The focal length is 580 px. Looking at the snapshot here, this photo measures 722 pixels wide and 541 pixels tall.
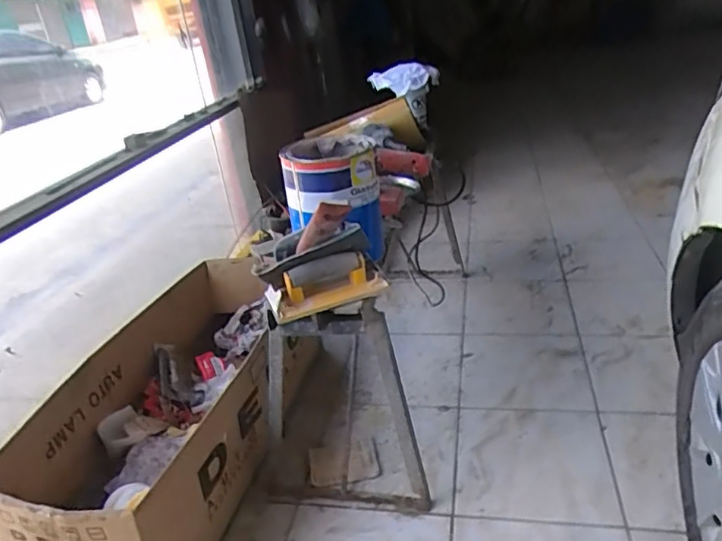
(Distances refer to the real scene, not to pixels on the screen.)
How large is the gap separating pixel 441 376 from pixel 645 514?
0.548m

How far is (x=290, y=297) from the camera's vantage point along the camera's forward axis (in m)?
0.911

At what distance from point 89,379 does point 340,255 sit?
0.641 meters

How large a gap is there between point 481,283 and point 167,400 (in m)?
1.024

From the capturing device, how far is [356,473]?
1192mm

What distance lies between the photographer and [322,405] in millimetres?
1379

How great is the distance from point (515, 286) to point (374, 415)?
2.311 ft

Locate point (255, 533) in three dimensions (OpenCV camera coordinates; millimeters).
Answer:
(-205, 510, 1120)

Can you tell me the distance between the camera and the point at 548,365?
1432mm

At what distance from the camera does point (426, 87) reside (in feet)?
5.147

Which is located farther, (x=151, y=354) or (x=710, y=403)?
(x=151, y=354)

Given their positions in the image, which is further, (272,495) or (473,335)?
(473,335)

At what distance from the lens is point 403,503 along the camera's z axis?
1.111 m

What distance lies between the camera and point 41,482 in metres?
1.024

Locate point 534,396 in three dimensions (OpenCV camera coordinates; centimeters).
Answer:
(40.1, 29.2, 133.6)

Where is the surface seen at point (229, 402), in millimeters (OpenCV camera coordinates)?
(-238, 240, 1045)

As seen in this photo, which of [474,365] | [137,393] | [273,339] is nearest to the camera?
[273,339]

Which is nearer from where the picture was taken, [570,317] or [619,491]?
[619,491]

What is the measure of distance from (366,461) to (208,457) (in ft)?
1.236

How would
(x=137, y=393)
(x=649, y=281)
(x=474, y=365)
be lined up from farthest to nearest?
(x=649, y=281), (x=474, y=365), (x=137, y=393)

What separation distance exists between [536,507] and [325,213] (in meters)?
0.696

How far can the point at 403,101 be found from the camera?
136.1 cm

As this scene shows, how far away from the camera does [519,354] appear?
148.0 centimetres
